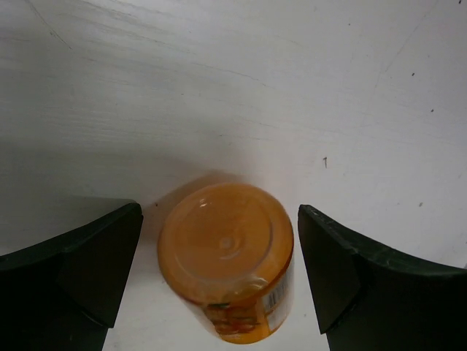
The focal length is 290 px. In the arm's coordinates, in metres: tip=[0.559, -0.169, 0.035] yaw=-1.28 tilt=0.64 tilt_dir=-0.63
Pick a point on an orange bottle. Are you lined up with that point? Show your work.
Orange bottle: pixel (226, 245)
Spot straight below the gripper: (217, 210)
Offset right in the picture ~ -0.007 m (as if seen from straight overhead; perspective puts the point's pixel right of the landing spot)
Offset up in the picture ~ -0.003 m
Picture right, in the arm's axes = (cos(yaw), sin(yaw)) = (cos(-1.28), sin(-1.28)) = (0.287, -0.958)
Picture up, in the arm's axes = (-sin(yaw), cos(yaw)) = (0.958, 0.287)
Move = offset right * picture right + offset up * picture up = -0.007 * (0.287, -0.958) + (-0.003) * (0.958, 0.287) = (-0.005, 0.006) m
Goal = tip + move = (0.559, -0.169) + (-0.005, 0.006) = (0.554, -0.163) m
Distance to move = sqrt((-0.005)**2 + 0.006**2) = 0.008 m
Lined up (within 0.02 m)? 0.008 < 0.02, so yes
